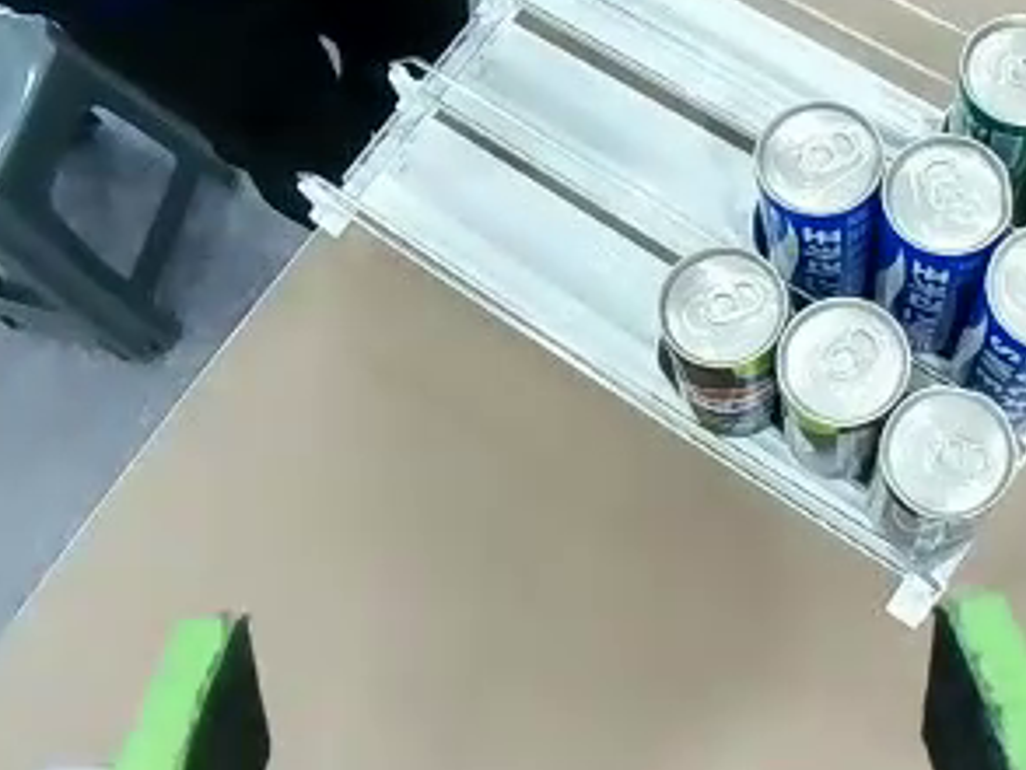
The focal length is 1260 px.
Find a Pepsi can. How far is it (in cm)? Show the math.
Position in the image: (947, 194)
Endpoints: (883, 241), (988, 248)
Apparent span = sqrt((988 - 883)**2 + (248 - 241)**2) = 105 px
True span ~ 4.1 cm
Depth = focal length * true span / apparent span = 1260 * 4.1 / 105 = 49.2 cm
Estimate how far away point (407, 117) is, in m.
0.685
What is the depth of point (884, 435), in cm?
46.3
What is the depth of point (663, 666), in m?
0.563
